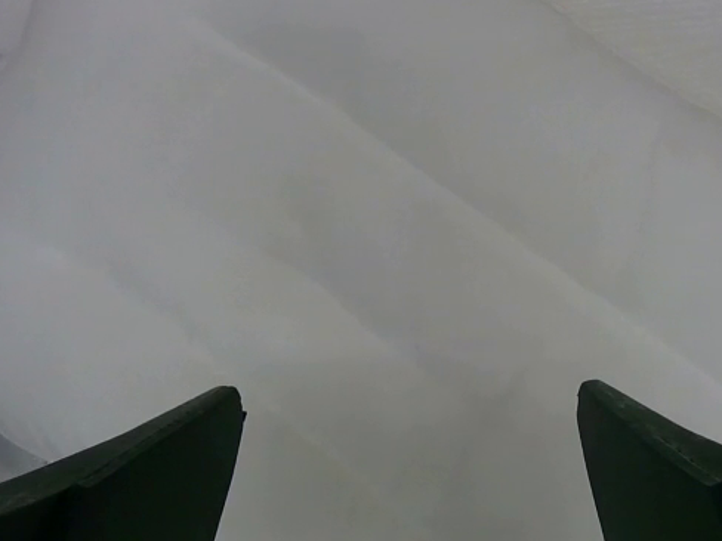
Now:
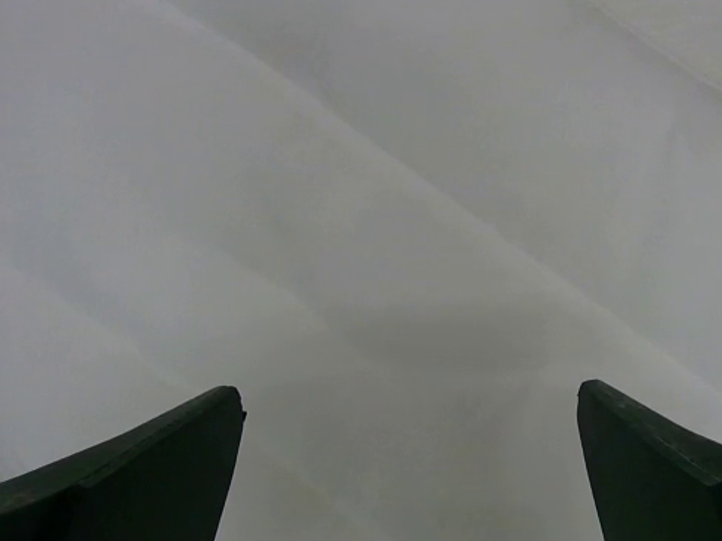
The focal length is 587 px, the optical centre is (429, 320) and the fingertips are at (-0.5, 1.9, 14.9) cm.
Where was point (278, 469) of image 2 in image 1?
[304, 443]
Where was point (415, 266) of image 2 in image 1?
[428, 261]
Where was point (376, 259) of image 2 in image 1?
[393, 254]
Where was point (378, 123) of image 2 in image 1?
[395, 135]
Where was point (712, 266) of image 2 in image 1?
[696, 260]
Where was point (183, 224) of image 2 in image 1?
[224, 224]
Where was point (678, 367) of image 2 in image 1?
[667, 351]
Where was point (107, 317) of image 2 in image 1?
[153, 308]
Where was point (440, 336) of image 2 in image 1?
[450, 323]
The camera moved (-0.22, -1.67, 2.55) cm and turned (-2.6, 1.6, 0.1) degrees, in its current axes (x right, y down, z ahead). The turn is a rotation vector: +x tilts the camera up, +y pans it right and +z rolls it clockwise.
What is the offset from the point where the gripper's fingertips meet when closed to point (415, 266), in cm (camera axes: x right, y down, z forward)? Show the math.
Match in image 1: (428, 261)
Lens distortion: small
Without the rotation = (428, 261) rotated by (2.6, -1.6, -0.1) degrees = (411, 234)
Parallax in y = 234 - 266 = -32 px
Pixels from centre = 234 - 320 = -86 px
Depth = (focal length * move down - pixels from centre * move ahead) / parallax = (587 * (-1.67) - (-86) * 2.55) / (-32) = (-980.29 - (-219.3)) / (-32) = -760.99 / (-32) = 23.8 cm
Right of the camera = (x - centre x) * depth / focal length = (415 - 429) * 23.8 / 587 = -0.6 cm
Down from the camera = (y - centre y) * depth / focal length = (266 - 320) * 23.8 / 587 = -2.2 cm
From the fingertips = (right, down, depth) - fingertips = (-0.6, -2.2, 23.8) - (-0.5, 1.9, 14.9) = (-0.1, -4.1, 8.9) cm
Between the fingers? no
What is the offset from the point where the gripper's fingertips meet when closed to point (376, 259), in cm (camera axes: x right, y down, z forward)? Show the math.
Match in image 1: (393, 254)
Lens distortion: small
Without the rotation = (393, 254) rotated by (2.6, -1.6, -0.1) degrees = (376, 227)
Parallax in y = 227 - 259 = -32 px
Pixels from centre = 227 - 320 = -93 px
Depth = (focal length * move down - pixels from centre * move ahead) / parallax = (587 * (-1.67) - (-93) * 2.55) / (-32) = (-980.29 - (-237.15)) / (-32) = -743.14 / (-32) = 23.2 cm
Right of the camera = (x - centre x) * depth / focal length = (376 - 429) * 23.2 / 587 = -2.1 cm
Down from the camera = (y - centre y) * depth / focal length = (259 - 320) * 23.2 / 587 = -2.4 cm
From the fingertips = (right, down, depth) - fingertips = (-2.1, -2.4, 23.2) - (-0.5, 1.9, 14.9) = (-1.6, -4.3, 8.3) cm
Between the fingers? no
